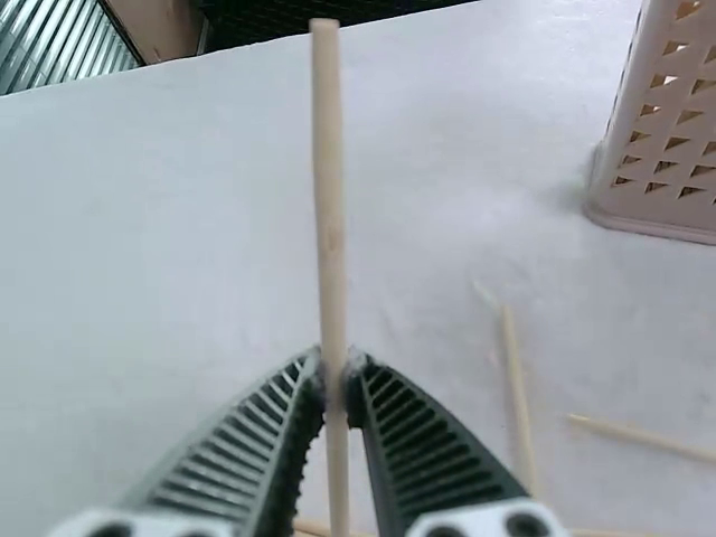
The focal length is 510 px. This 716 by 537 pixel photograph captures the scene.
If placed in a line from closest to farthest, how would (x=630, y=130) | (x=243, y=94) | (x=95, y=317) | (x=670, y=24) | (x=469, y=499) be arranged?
(x=469, y=499) < (x=670, y=24) < (x=630, y=130) < (x=95, y=317) < (x=243, y=94)

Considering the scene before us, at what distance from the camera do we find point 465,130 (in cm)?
30.1

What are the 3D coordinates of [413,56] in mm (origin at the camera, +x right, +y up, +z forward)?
(45, 139, 344)

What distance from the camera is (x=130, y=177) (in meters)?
0.330

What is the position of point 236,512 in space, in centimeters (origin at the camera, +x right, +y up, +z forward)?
(-1.8, -4.1, 8.4)

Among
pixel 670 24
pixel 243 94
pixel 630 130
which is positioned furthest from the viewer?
pixel 243 94

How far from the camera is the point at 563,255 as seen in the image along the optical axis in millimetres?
250

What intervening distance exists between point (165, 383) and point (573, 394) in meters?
0.191

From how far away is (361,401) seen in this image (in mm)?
120

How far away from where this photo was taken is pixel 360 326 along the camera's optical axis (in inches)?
9.79

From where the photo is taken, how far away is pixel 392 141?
305 mm

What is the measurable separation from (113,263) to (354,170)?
0.491ft

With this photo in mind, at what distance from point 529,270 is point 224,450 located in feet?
0.630

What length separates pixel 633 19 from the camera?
327 mm

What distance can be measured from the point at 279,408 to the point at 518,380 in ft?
0.485

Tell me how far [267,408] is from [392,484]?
3.3 cm

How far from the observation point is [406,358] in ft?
0.776

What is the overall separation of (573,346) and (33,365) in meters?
0.272

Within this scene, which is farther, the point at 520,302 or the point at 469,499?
the point at 520,302

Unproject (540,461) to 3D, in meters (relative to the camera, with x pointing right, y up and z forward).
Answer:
(0.080, -0.081, 0.210)

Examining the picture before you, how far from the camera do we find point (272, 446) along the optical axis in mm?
100

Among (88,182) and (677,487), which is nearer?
(677,487)
